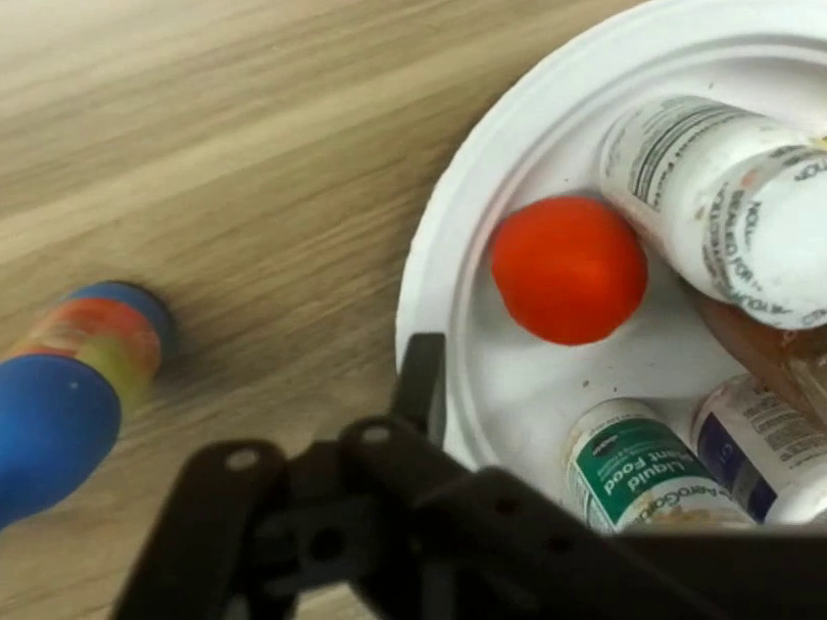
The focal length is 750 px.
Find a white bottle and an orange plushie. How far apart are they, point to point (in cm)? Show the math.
White bottle: pixel (709, 181), depth ~ 16.8 cm
Orange plushie: pixel (569, 270), depth ~ 19.9 cm
Gap across the image ~ 3.5 cm
Depth gap = 19.9 - 16.8 = 3.1 cm
Straight-line distance = sqrt(gap across the image**2 + depth gap**2) = sqrt(3.5**2 + 3.1**2) = 4.7 cm
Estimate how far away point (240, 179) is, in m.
0.220
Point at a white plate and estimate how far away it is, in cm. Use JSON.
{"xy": [760, 2], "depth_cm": 20.8}
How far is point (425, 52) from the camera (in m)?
0.217
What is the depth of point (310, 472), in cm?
11.3
